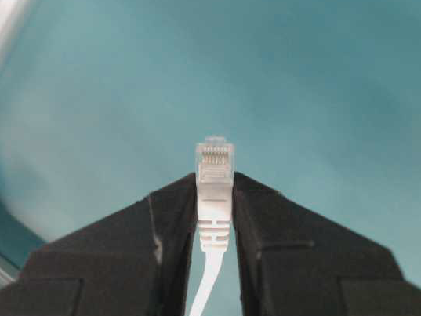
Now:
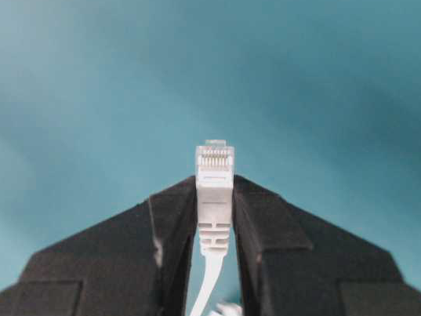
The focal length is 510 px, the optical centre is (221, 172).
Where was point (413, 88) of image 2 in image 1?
out of view
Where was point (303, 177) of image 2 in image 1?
out of view
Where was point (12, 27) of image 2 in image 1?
out of view
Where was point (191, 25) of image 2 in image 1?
out of view
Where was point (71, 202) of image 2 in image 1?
out of view
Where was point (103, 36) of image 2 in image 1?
out of view
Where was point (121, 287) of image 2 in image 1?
on the gripper
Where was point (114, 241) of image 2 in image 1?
on the gripper
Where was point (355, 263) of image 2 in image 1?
on the gripper
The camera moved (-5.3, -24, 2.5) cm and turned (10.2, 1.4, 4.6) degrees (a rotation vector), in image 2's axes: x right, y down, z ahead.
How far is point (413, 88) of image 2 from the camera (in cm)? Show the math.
Match in image 1: out of view, so can't triangulate
Estimated depth ~ 22.4 cm
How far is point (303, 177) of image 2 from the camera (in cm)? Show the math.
Match in image 1: out of view, so can't triangulate
Estimated depth ~ 22.8 cm
